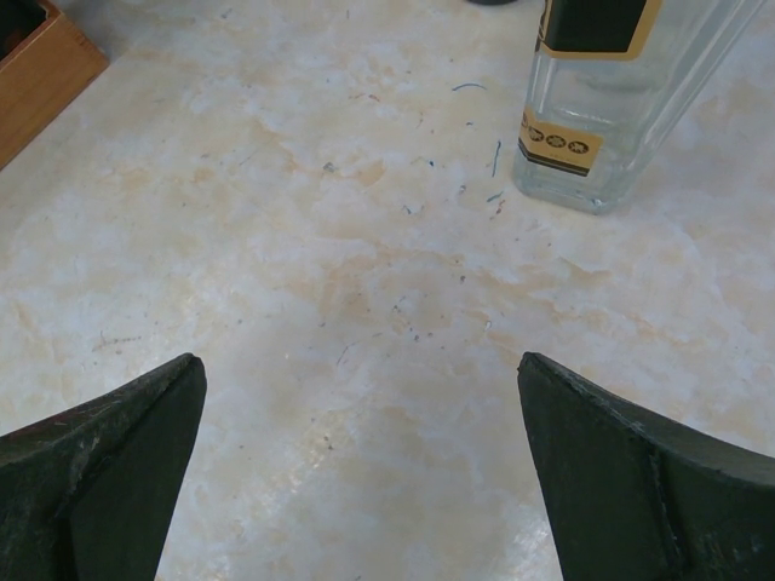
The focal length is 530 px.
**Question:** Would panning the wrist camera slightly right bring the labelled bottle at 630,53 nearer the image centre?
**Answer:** yes

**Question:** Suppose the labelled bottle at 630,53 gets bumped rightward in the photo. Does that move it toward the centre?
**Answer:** no

